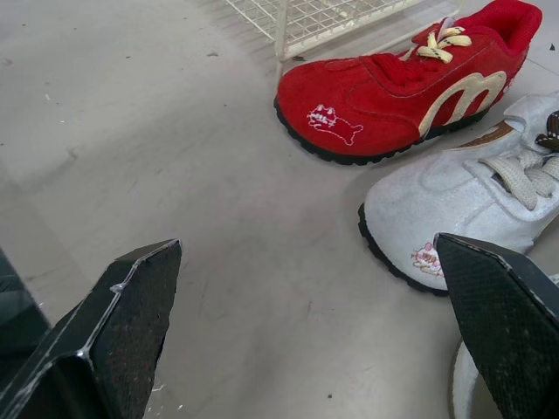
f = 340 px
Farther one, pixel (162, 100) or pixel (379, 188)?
Pixel (162, 100).
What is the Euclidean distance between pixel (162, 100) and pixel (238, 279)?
Around 132mm.
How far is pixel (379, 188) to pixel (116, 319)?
Around 152mm.
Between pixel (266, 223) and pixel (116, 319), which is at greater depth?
Pixel (266, 223).
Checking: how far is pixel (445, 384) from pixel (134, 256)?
Around 138mm.
